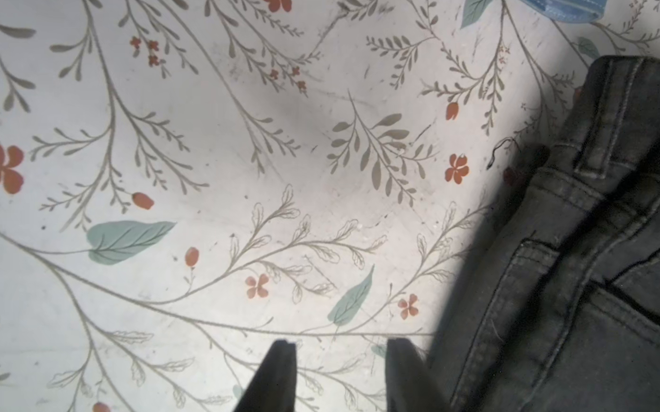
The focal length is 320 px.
Of the surface at x=177, y=137 and the surface at x=522, y=169, the more distant from the viewpoint is the surface at x=522, y=169.
The surface at x=424, y=405 has a depth from the camera of 7.0 cm.
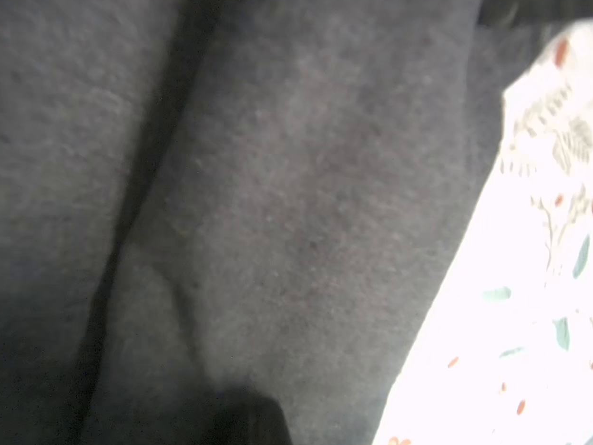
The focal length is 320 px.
Of the surface at x=301, y=438 and the surface at x=502, y=303, the more distant from the viewpoint is the surface at x=502, y=303.
The surface at x=417, y=436 has a depth from the camera of 16.2 cm.
